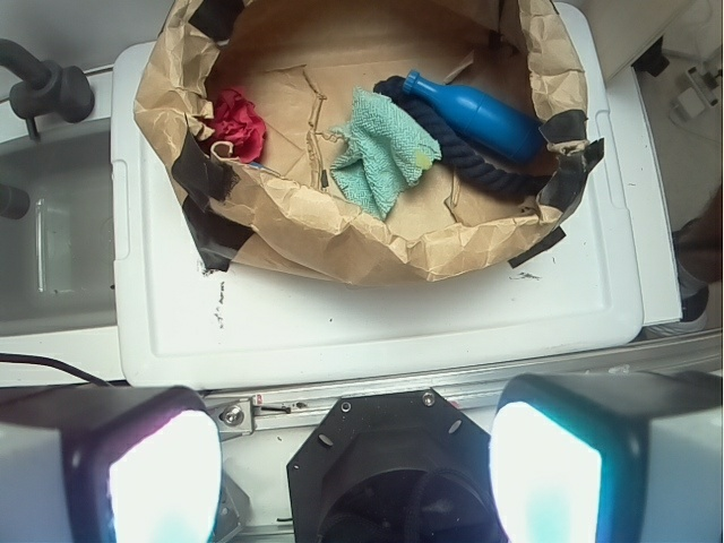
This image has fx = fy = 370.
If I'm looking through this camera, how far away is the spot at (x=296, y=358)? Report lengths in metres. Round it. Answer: 0.29
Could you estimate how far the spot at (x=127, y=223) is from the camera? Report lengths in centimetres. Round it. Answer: 30
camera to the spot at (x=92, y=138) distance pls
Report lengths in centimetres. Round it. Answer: 33
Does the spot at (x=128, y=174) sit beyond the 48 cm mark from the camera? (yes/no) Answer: No.
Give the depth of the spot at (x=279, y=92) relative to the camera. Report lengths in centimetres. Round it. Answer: 30
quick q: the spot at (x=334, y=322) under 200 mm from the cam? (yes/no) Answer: No.
